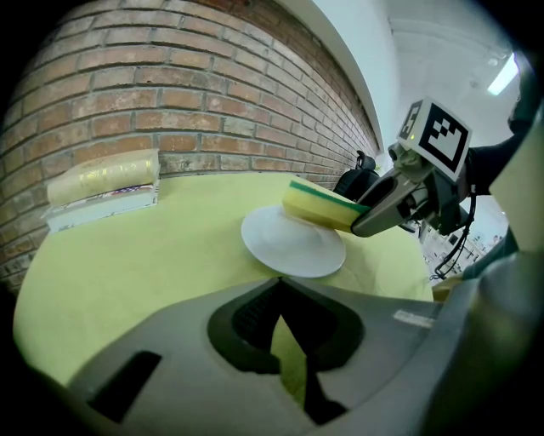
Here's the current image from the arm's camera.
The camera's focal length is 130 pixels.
* **depth difference (the surface at (x=357, y=130) farther than the surface at (x=258, y=219)):** 0.735 m
* **deeper of the surface at (x=176, y=211) and the surface at (x=172, y=170):** the surface at (x=172, y=170)
* **Euclidean the surface at (x=344, y=251)–the surface at (x=357, y=130):** 1.319 m
* **nearer item, the surface at (x=230, y=252) vs the surface at (x=344, y=251):** the surface at (x=230, y=252)
